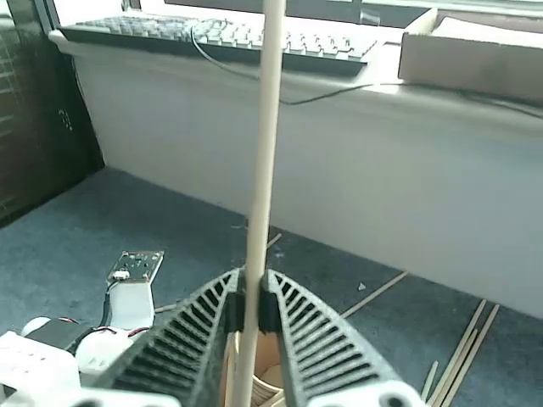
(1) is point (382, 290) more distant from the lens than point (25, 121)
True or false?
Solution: False
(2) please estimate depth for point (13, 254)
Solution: 68.1cm
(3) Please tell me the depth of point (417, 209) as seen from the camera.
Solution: 53.0cm
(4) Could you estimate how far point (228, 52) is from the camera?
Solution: 54.2cm
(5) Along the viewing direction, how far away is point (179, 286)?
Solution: 59.1cm
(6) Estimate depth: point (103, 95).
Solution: 77.5cm
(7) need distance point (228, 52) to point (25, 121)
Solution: 45.5cm
